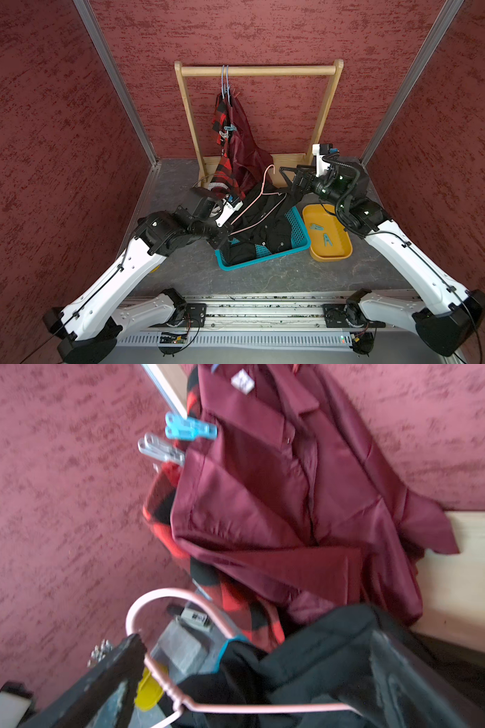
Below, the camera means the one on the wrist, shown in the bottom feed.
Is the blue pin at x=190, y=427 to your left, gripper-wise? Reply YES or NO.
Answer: YES.
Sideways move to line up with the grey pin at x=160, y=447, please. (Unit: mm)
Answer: 106 millimetres to the left.
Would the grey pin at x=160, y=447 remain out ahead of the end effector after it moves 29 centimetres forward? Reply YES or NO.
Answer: NO.
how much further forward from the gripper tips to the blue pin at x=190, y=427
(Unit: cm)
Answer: About 21.0 centimetres.
